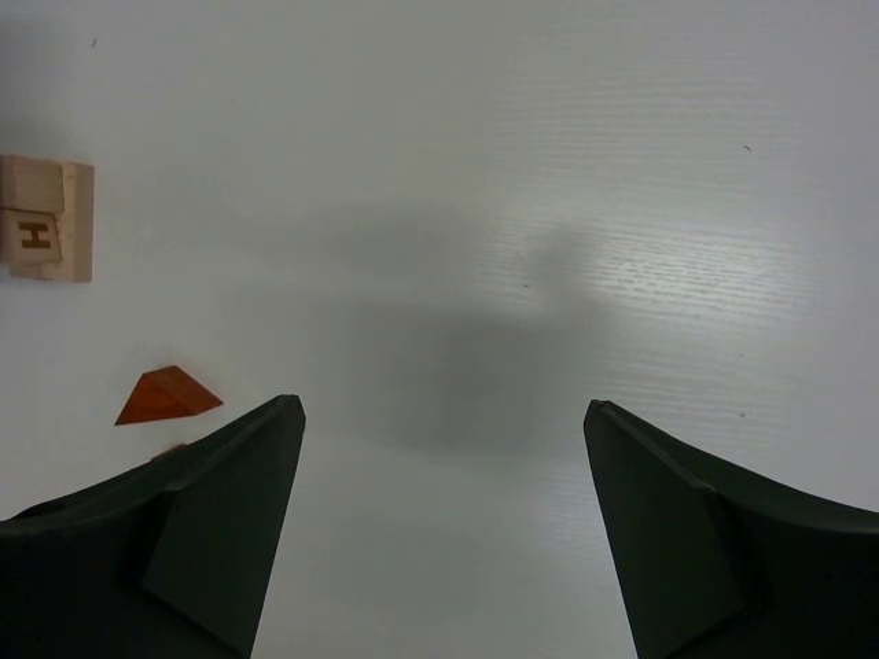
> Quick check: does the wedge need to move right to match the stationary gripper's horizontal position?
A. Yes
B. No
A
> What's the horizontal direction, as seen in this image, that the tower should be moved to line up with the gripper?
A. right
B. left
A
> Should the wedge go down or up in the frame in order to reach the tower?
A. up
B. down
A
